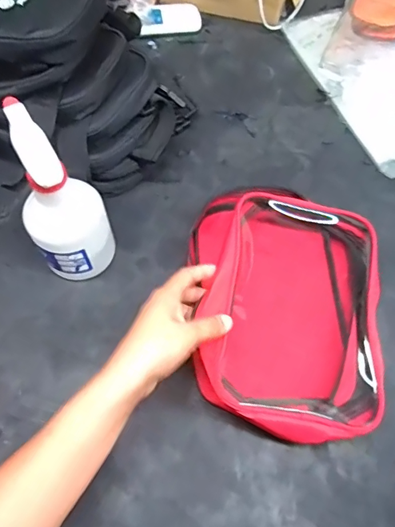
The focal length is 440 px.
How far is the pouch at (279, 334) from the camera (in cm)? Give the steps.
Opposite edges: (288, 190), (288, 441)
Actual size ≈ 26.0 cm
Size in pixels = 441 - 190 = 251 px
Depth = focal length × actual size / size in pixels = 440 × 26.0 / 251 = 45.6 cm
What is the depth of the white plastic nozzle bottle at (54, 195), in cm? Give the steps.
Opposite edges: (2, 99), (107, 267)
Actual size ≈ 19.7 cm
Size in pixels = √((107 - 2)² + (267 - 99)²) = 198 px
Depth = focal length × actual size / size in pixels = 440 × 19.7 / 198 = 43.8 cm
